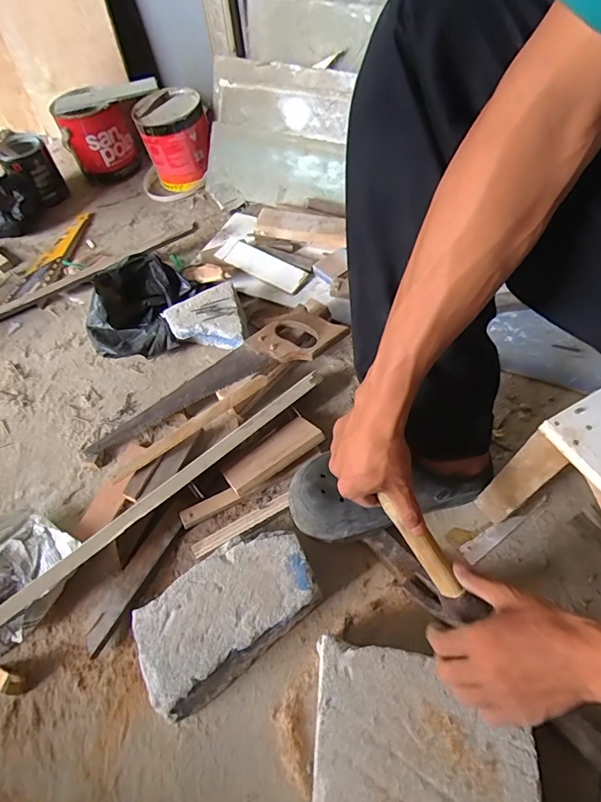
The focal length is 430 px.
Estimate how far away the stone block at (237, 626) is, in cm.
50.6
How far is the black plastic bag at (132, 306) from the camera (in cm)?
76.9
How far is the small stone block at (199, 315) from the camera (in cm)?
74.9
